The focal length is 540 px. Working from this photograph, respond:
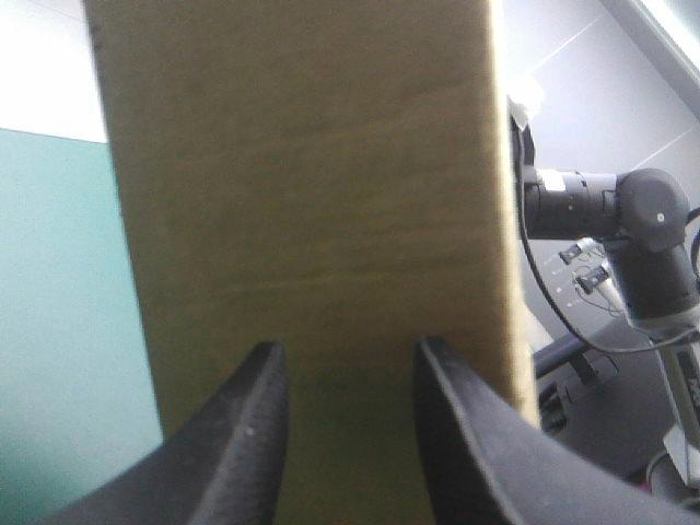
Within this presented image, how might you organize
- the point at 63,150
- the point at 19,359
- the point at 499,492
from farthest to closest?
the point at 63,150 → the point at 19,359 → the point at 499,492

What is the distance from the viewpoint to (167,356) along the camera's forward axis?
0.460 ft

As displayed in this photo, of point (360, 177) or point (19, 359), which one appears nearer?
point (360, 177)

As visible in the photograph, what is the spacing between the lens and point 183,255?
136 mm

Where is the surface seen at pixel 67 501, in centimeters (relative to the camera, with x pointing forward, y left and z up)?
(34.8, 17.7, -17.0)

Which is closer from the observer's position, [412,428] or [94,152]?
[412,428]

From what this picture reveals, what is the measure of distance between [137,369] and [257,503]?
41.8cm

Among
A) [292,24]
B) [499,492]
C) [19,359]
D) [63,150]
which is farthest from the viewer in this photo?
[63,150]

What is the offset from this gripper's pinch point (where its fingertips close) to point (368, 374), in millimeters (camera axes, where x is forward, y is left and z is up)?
(6, -4, -1)

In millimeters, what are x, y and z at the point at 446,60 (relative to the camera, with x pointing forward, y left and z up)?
(114, -21, 37)

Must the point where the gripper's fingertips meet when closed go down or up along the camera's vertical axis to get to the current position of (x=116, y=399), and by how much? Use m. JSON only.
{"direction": "down", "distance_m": 0.098}

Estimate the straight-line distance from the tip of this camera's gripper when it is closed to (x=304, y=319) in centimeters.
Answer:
1.8

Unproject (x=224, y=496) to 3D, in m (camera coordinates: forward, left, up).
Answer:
(0.068, 0.015, -0.032)

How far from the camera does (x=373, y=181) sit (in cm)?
12.1

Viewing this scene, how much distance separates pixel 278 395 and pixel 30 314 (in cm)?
39.4

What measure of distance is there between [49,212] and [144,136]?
1.472ft

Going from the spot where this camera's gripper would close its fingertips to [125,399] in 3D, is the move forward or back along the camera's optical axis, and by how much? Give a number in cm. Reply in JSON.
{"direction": "forward", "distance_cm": 31.6}

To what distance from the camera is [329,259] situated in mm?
125

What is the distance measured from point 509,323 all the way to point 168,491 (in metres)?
0.077

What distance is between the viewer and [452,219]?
0.384ft

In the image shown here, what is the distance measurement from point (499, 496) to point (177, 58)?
113 mm

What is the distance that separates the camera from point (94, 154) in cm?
64.8

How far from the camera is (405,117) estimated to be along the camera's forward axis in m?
0.117

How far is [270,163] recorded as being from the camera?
12.6cm

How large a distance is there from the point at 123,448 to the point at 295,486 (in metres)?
0.323

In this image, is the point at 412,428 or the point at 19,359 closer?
the point at 412,428

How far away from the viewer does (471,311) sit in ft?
0.386
